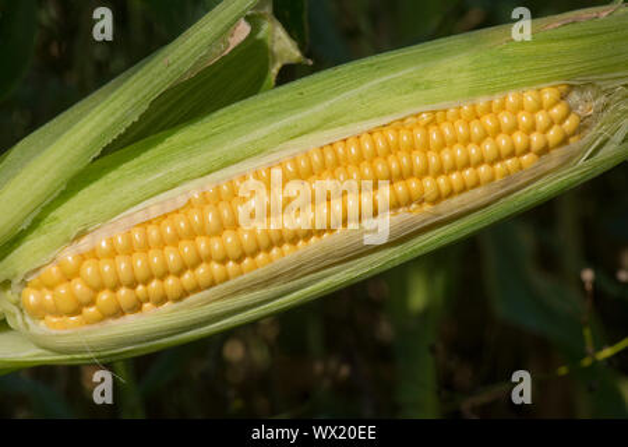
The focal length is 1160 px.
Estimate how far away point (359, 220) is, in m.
0.36
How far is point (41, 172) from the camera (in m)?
0.35
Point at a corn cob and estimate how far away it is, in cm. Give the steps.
Pixel: (239, 249)
Endpoints: (25, 308), (570, 106)
Span in the image = √((570 − 25)² + (308 − 106)²) = 581 px
True span ≈ 18.0 cm
Depth = focal length × true span / span in the image = 1160 × 18.0 / 581 = 35.9 cm
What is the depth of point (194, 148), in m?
0.36
